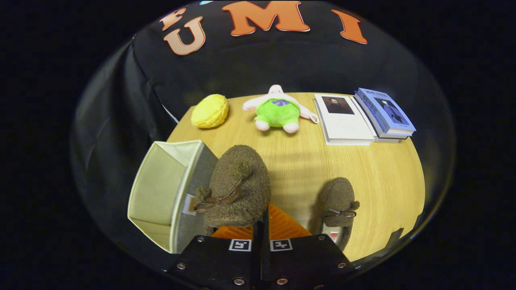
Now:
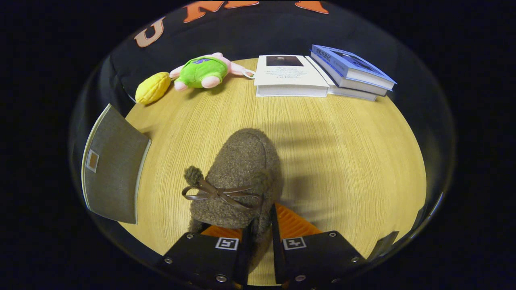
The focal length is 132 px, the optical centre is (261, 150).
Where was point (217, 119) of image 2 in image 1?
[302, 162]
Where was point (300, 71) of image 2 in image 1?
[354, 122]
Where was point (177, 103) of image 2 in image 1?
[251, 137]
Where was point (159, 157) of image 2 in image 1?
hidden
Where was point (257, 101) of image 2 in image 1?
[328, 149]
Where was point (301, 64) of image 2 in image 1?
[352, 112]
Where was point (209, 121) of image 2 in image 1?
[295, 163]
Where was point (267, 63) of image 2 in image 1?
[328, 109]
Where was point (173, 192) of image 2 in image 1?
hidden
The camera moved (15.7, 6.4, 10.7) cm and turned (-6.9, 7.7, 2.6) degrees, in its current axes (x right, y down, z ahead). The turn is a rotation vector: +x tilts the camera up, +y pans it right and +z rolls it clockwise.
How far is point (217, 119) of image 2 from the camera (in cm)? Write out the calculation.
Match in image 1: (302, 162)
Lens distortion: too large to triangulate
Estimated depth ≈ 25.8 cm
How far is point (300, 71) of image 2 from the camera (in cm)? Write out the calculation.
Match in image 1: (354, 122)
Lens distortion: too large to triangulate
Estimated depth ≈ 27.2 cm
